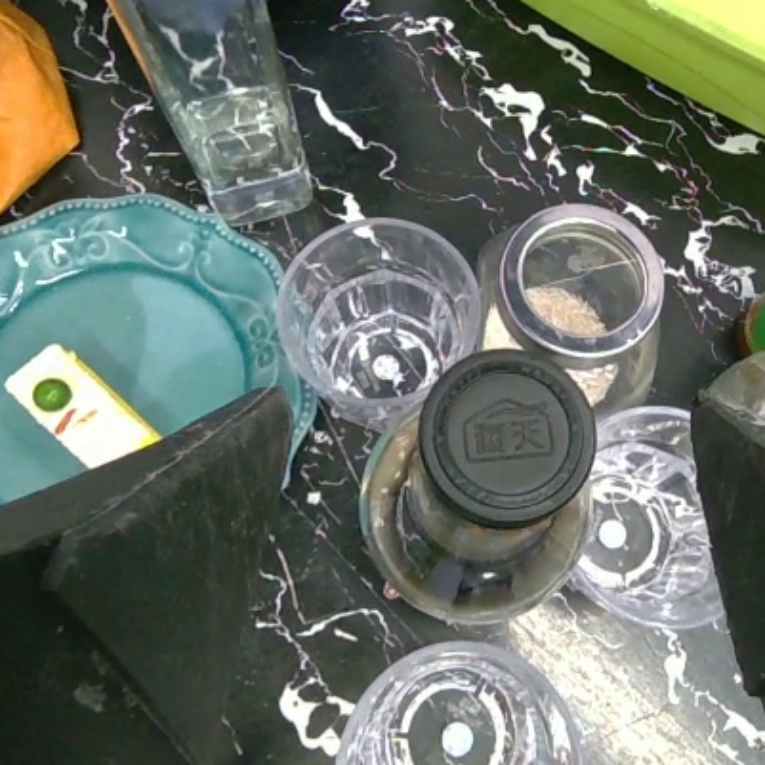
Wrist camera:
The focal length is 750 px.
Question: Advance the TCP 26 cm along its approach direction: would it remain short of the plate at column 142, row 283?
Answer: No.

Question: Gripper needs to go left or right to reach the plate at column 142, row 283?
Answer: left

